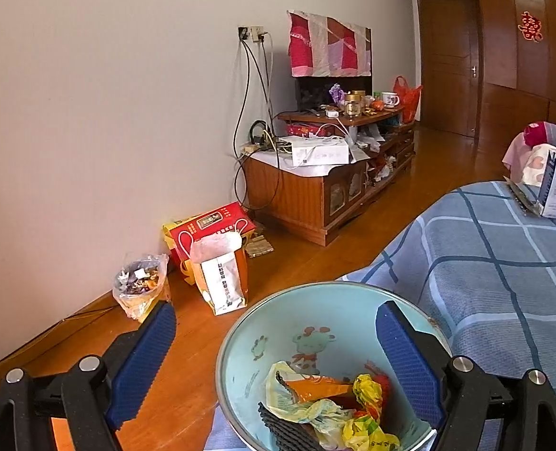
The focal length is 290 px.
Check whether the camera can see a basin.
Yes
